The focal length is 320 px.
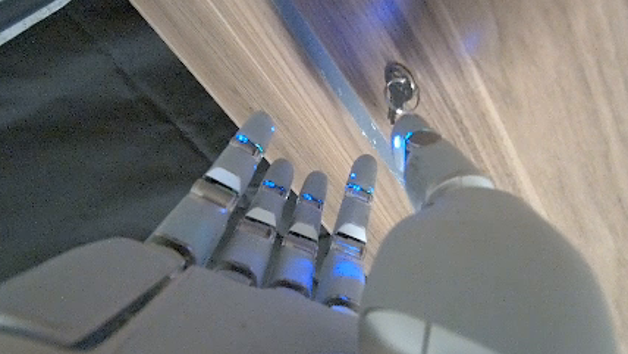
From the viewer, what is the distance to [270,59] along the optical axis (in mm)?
258

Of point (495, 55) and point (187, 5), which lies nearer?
point (495, 55)

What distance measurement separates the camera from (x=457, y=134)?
16.6 centimetres

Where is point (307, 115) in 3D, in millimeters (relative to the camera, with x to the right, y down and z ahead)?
(-4, -46, 275)

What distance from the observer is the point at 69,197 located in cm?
38.4

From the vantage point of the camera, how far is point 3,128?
14.57 inches

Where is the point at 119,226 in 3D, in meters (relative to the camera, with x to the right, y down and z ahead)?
(-0.220, 0.055, 0.396)

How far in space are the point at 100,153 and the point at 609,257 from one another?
465 mm

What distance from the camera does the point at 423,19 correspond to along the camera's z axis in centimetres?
13.9

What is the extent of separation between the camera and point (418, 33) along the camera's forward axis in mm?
145

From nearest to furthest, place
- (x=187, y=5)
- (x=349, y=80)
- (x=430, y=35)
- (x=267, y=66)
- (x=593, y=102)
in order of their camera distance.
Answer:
(x=593, y=102)
(x=430, y=35)
(x=349, y=80)
(x=267, y=66)
(x=187, y=5)

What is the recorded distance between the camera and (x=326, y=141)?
28.4 cm

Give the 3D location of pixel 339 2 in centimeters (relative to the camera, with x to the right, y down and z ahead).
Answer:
(1.4, -7.9, 16.9)

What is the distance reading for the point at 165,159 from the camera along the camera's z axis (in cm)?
42.4

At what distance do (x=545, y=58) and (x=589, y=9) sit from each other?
19 millimetres

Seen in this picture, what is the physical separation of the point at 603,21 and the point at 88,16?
46.9 cm

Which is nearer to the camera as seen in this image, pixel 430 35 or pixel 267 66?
pixel 430 35

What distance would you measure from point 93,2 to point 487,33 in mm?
436

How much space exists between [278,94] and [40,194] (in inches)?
11.12

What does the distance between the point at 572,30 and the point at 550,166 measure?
58 mm

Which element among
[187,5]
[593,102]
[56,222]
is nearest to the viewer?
[593,102]

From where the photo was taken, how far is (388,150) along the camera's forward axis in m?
0.222

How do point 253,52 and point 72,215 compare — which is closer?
point 253,52
